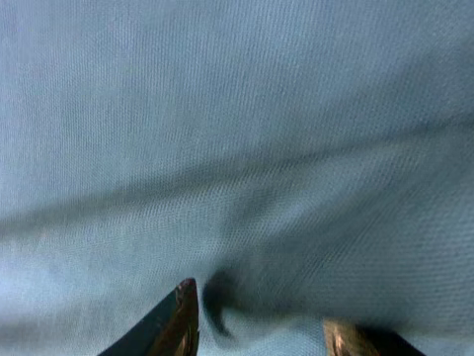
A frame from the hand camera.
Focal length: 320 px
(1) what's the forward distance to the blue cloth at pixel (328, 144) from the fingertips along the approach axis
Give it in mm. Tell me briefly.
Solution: Approx. 13 mm.
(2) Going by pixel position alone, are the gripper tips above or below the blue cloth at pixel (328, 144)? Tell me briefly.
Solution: In the shot, the gripper tips are below the blue cloth at pixel (328, 144).
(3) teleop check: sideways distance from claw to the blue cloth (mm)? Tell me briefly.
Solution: About 17 mm right, I think.
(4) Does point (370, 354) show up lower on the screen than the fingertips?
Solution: Yes.
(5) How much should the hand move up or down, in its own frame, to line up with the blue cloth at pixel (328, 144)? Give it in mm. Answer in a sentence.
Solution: Move 42 mm up.
